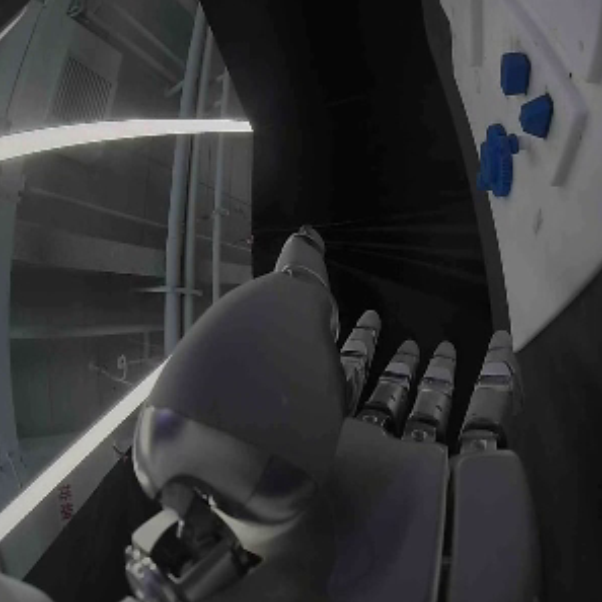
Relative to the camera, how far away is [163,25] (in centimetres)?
208.5

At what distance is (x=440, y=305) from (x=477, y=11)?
0.92 meters

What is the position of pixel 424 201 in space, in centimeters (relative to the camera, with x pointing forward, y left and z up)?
(112.1, -56.3, 34.9)

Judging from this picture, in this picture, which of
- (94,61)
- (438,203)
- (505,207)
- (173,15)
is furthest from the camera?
(173,15)

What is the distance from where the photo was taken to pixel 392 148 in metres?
1.22

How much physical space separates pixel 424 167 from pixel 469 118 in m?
0.94

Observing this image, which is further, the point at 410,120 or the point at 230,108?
the point at 230,108

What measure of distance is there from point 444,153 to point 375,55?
21.37 inches

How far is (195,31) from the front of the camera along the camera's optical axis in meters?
2.02

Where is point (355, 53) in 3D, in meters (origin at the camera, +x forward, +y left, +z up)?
(1.152, -0.290, 1.017)

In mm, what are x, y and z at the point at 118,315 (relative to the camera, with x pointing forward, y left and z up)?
(2040, 1557, -138)

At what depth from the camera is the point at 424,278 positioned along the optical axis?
1.05 metres

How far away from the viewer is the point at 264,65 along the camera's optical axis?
1353 millimetres

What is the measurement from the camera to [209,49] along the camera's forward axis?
2092 mm

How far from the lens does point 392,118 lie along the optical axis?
1214 mm

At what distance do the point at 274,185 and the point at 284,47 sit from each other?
0.67m

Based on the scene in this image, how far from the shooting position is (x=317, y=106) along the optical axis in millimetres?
1472

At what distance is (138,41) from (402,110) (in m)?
2.63

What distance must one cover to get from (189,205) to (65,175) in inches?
43.16

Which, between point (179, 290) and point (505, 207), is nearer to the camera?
point (505, 207)

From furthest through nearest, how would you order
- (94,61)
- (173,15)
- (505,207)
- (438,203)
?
(173,15) → (94,61) → (438,203) → (505,207)

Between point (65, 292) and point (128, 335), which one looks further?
point (128, 335)

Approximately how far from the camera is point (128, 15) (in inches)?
68.98
